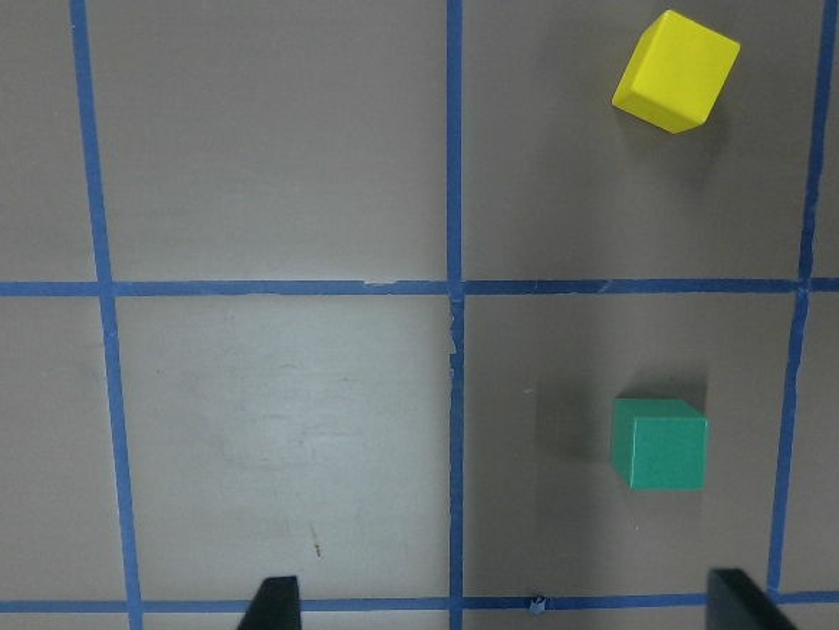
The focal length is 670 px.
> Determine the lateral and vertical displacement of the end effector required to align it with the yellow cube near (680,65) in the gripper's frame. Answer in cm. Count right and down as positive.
(12.1, -19.4)
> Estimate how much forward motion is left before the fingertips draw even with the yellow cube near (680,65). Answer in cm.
24.9
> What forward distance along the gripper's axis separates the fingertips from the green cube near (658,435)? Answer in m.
0.267
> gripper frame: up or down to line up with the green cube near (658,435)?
down
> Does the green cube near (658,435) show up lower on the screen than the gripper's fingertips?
no
